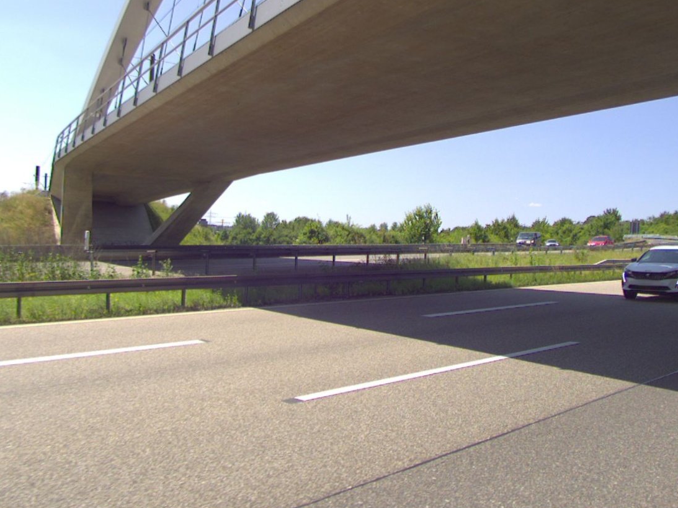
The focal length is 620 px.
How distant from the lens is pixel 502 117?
20410 mm

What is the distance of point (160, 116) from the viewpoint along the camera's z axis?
2100 cm

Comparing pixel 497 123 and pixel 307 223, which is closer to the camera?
pixel 497 123

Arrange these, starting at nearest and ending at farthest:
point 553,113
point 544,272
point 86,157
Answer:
point 553,113
point 544,272
point 86,157

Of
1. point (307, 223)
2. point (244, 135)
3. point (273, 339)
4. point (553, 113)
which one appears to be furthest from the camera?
point (307, 223)

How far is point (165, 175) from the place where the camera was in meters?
38.3

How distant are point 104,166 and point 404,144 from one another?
18.7 meters

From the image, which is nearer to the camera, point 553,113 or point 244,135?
point 553,113

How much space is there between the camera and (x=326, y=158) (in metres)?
31.2

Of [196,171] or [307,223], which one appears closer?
[196,171]

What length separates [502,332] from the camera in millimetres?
11128

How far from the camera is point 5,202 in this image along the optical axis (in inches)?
1944

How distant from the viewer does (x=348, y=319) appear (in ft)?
41.9

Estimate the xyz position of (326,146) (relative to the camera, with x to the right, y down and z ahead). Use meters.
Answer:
(-0.60, -4.63, 27.56)

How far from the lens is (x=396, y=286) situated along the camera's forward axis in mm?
21527

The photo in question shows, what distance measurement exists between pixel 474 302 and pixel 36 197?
45.9 metres

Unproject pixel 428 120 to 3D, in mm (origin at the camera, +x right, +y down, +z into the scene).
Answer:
(3041, -4427, 21431)

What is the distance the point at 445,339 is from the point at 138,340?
4930 mm

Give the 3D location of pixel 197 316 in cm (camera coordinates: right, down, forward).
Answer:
(-306, 130, 1309)

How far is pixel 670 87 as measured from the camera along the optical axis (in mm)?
16489

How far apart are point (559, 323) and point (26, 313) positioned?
11053 mm

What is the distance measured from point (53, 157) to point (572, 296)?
29.5m

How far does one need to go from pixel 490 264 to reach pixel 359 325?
18398 mm
